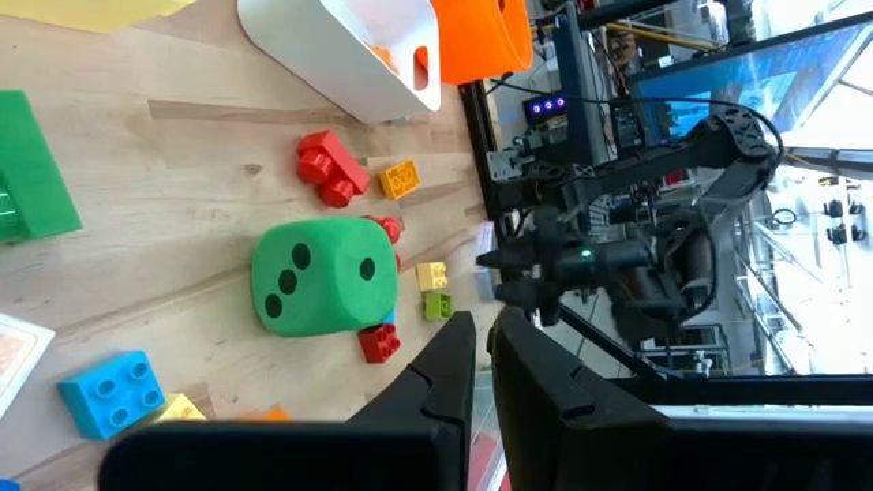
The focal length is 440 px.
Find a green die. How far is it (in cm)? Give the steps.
Pixel: (322, 261)
Endpoints: (253, 283), (396, 269)
Apparent size = sqrt((396 - 253)^2 + (283 - 269)^2) = 144 px
Physical size: about 10.2 cm
Distance from the camera = focal length * physical size / apparent size = 440 * 10.2 / 144 = 31.2 cm
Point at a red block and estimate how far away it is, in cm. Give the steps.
Pixel: (377, 338)
Endpoints: (363, 349), (395, 338)
Apparent size = sqrt((395 - 363)^2 + (349 - 338)^2) = 34 px
Physical size: about 3.2 cm
Distance from the camera = focal length * physical size / apparent size = 440 * 3.2 / 34 = 41.4 cm
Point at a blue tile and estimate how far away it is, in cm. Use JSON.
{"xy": [113, 394], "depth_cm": 21.4}
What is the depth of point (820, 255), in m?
4.096
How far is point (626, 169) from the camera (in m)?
0.672
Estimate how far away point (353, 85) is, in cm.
40.2
